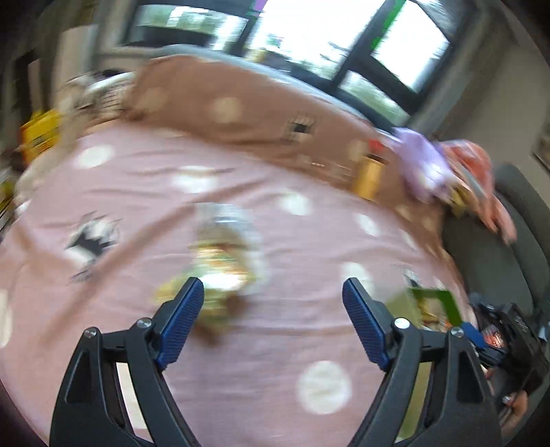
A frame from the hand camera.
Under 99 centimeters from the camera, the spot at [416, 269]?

Yes.

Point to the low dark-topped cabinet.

Low dark-topped cabinet not visible.

